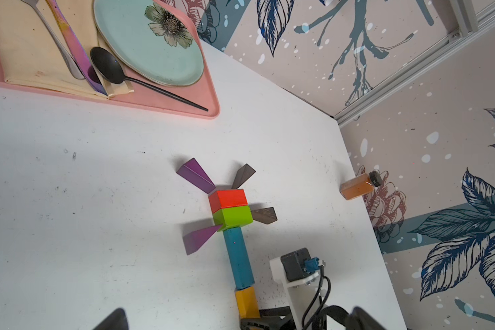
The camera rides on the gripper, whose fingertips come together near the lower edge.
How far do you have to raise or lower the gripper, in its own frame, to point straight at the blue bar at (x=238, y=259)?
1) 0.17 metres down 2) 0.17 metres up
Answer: 1)
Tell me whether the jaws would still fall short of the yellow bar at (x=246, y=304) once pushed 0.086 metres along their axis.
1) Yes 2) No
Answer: 1)
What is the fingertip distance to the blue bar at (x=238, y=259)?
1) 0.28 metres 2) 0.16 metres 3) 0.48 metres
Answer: 1)
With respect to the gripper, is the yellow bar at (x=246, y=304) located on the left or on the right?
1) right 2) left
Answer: 1)
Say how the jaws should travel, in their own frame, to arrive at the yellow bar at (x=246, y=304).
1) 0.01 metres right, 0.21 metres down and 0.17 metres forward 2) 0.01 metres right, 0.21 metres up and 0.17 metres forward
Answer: 1)
